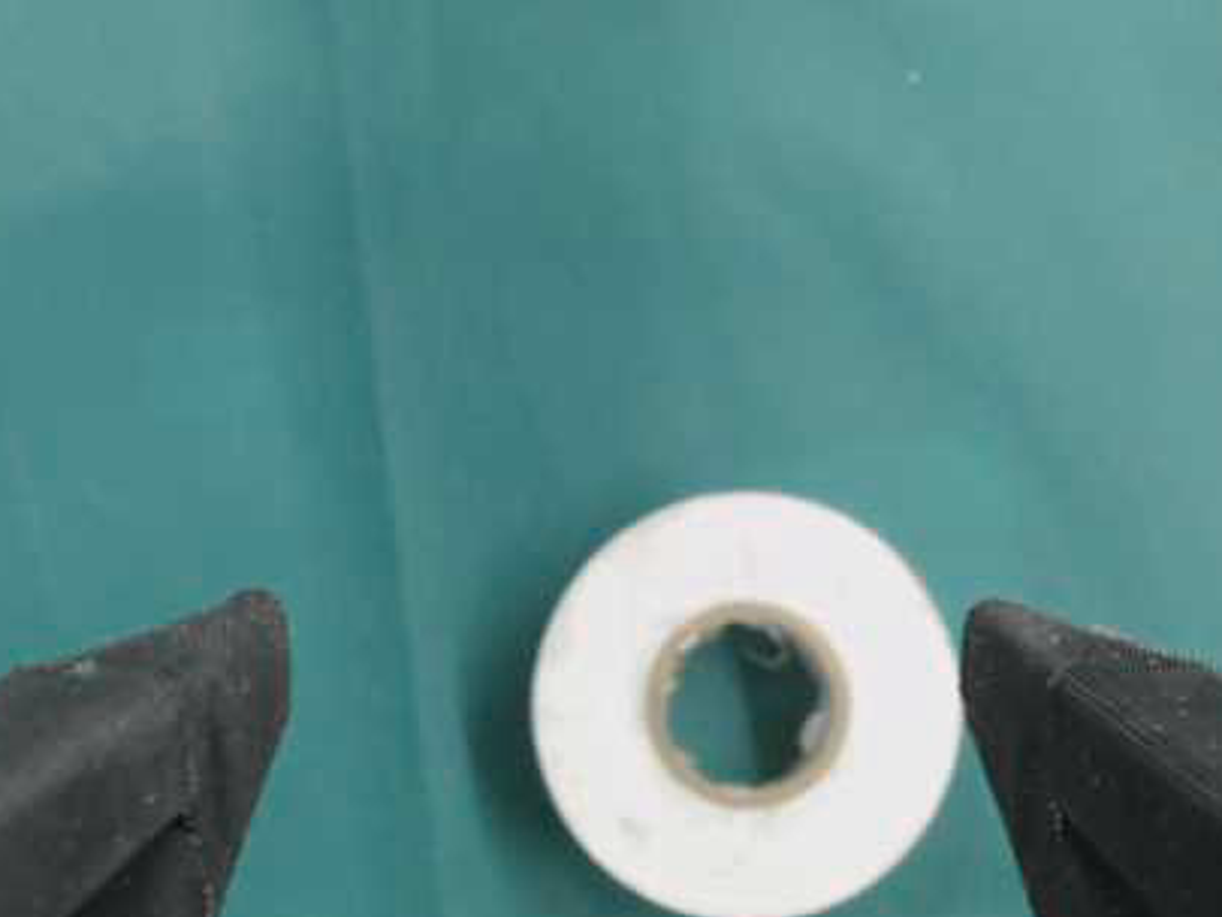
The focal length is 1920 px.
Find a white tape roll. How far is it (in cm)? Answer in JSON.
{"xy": [713, 849], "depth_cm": 34.1}
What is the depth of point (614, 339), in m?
0.37
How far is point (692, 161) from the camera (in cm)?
37.5
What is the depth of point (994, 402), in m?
0.37
